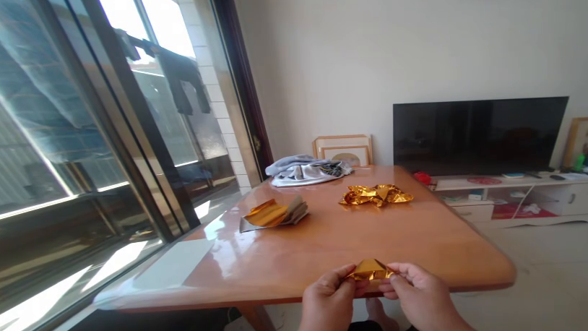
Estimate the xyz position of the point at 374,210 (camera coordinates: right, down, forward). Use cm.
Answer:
(26.8, 20.5, 73.3)

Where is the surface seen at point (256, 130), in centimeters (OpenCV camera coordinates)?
(-23.7, -31.4, 180.2)

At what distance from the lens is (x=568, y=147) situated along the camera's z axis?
4.865 ft

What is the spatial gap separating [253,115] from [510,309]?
2.000m

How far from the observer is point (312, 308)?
285mm

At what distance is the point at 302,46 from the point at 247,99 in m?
0.572

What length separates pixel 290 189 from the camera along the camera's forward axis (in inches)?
53.58

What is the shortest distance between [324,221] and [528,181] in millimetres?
1832

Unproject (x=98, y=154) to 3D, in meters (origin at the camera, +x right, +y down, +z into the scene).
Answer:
(-1.364, -0.075, 2.193)

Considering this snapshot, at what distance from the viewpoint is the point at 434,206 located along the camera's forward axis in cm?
67.0

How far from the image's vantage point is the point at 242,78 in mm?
1705

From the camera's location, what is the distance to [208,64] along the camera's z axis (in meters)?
1.739

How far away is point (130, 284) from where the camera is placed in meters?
1.170

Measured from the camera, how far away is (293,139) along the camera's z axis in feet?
6.646

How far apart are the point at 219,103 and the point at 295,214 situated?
1.465 metres

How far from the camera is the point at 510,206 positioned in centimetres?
154.3

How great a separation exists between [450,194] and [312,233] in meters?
1.412
